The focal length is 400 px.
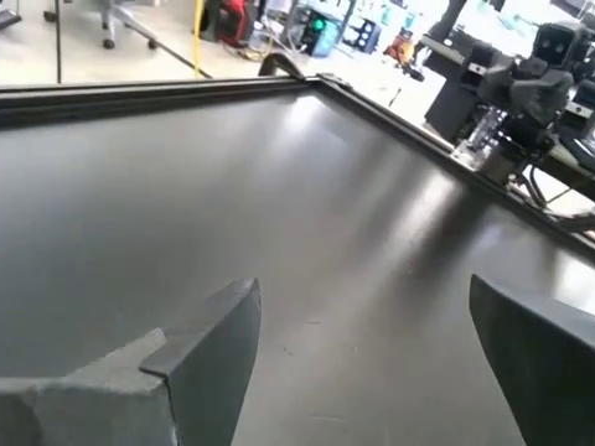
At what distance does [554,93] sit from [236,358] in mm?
504

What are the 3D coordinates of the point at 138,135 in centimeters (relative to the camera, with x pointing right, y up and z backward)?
(-14.0, 7.7, -36.6)

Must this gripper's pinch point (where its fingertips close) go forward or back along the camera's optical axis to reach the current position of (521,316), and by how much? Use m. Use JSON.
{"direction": "back", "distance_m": 0.029}

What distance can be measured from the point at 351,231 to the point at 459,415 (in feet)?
0.587

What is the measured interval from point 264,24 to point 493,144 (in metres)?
2.947

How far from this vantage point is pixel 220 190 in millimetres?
347

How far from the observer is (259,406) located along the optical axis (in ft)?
0.673

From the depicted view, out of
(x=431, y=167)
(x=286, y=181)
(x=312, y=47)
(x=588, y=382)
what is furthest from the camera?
(x=312, y=47)

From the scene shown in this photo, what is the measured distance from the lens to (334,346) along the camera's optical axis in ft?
0.836

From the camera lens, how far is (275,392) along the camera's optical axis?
0.706 feet

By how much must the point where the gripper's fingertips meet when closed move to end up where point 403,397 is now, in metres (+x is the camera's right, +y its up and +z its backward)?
(0.047, -0.088, -0.134)

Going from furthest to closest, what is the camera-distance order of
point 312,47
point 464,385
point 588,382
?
1. point 312,47
2. point 464,385
3. point 588,382

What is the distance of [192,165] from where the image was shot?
361 mm

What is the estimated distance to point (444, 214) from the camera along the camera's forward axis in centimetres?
47.8

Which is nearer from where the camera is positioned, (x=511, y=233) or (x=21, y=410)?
(x=21, y=410)

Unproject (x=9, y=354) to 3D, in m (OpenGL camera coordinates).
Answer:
(-0.126, -0.058, -0.183)

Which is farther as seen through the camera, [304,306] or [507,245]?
[507,245]

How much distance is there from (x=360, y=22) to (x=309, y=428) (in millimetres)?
3830

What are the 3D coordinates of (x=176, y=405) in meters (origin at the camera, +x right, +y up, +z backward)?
(-0.018, -0.028, -0.062)

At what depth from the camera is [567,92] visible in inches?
17.24

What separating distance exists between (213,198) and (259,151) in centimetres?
11.4

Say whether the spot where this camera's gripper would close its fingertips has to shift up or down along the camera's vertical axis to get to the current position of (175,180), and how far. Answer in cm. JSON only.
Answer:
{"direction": "up", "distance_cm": 5.5}

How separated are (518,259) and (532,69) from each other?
22.9 cm

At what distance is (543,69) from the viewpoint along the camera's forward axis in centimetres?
46.2

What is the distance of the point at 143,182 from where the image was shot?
0.315 m

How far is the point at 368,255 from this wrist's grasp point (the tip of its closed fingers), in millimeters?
247
